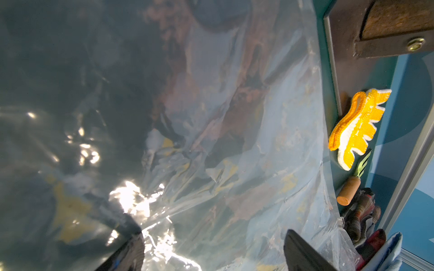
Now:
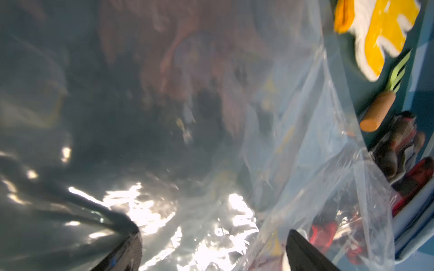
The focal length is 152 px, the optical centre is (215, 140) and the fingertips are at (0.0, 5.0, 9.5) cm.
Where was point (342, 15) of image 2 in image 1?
[333, 142]
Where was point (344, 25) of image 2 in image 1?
[333, 147]
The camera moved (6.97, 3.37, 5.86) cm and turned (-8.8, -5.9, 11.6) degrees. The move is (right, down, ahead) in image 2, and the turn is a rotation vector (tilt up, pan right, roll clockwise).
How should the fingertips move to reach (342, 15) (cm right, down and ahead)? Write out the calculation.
Match in image 1: (333, 142)
Lens distortion: small, but non-square pixels can throw off triangulation
Estimated depth ≈ 12.0 cm
Right of the camera ≈ 10.1 cm
Down from the camera ≈ -9.3 cm
Offset = (right, down, depth) - fingertips = (10.1, -9.3, 12.0) - (0.0, 5.0, 9.5) = (10.1, -14.3, 2.5) cm
Would the fingertips close on that exact spot? no
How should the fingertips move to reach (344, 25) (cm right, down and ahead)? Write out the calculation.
Match in image 1: (333, 147)
Lens distortion: small, but non-square pixels can throw off triangulation
Estimated depth ≈ 12.3 cm
Right of the camera ≈ 10.5 cm
Down from the camera ≈ -8.8 cm
Offset = (right, down, depth) - fingertips = (10.5, -8.8, 12.3) - (0.0, 5.0, 9.5) = (10.5, -13.8, 2.8) cm
Would the fingertips close on that exact spot? no
